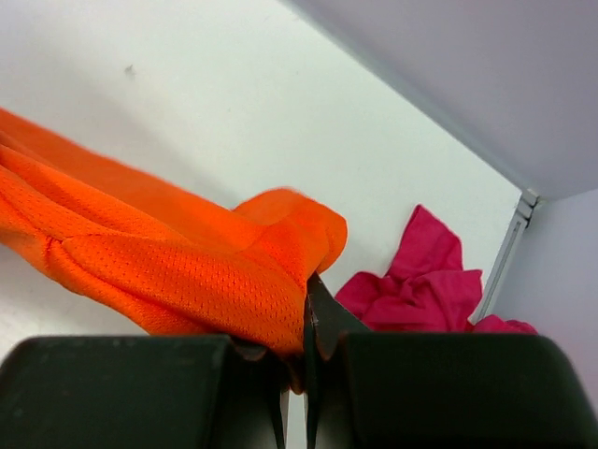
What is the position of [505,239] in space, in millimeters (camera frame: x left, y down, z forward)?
(-356, 29, 621)

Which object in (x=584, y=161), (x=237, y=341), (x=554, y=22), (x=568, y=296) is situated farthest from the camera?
(x=584, y=161)

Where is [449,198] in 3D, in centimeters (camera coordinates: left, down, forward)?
(-25.3, -4.0, 60.2)

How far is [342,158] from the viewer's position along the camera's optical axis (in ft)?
1.84

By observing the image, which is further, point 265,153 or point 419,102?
point 419,102

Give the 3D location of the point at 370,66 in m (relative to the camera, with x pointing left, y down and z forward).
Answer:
(-0.127, -0.265, 0.623)

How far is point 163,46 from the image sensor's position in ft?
1.71

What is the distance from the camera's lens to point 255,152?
1.719 ft

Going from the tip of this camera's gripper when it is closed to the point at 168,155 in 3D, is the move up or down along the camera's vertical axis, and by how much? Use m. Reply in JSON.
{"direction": "up", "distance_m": 0.110}

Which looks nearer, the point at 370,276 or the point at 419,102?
the point at 370,276

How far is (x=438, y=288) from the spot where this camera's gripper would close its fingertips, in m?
0.37

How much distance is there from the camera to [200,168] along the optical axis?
1.625 ft

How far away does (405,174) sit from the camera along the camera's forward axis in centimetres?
58.9

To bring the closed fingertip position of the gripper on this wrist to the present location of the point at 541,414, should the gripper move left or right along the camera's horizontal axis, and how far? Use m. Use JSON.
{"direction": "right", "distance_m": 0.019}

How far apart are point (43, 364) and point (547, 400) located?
0.04 meters

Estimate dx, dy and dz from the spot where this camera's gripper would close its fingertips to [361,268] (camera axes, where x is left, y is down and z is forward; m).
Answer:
(-0.094, 0.045, 0.380)

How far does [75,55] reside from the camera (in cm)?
48.1

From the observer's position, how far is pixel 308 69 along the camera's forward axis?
0.58 m

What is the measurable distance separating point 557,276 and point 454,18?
0.41 meters

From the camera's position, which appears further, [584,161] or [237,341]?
[584,161]

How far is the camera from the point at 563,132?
1.811ft

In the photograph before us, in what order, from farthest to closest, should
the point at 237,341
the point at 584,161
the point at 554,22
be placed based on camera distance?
the point at 584,161
the point at 554,22
the point at 237,341

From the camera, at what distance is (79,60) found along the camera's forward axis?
481mm

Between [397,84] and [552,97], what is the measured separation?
0.23 metres

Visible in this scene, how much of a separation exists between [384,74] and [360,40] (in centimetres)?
6.9

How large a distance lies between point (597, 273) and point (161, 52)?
684mm

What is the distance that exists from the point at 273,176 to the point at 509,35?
0.37 metres
